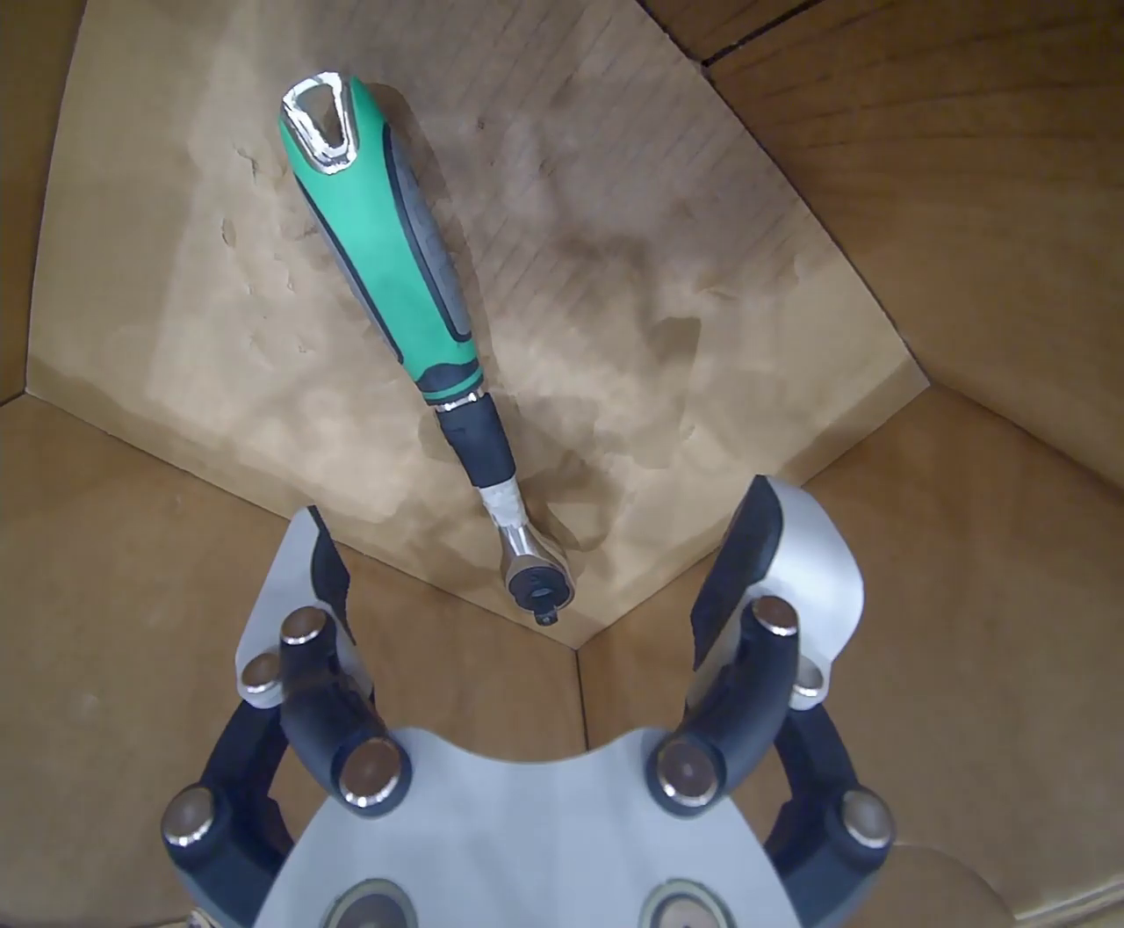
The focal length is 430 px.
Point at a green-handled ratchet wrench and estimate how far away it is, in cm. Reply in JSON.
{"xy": [353, 172], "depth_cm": 10.5}
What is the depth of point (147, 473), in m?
0.167
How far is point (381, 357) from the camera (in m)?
0.159
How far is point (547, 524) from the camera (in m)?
0.212
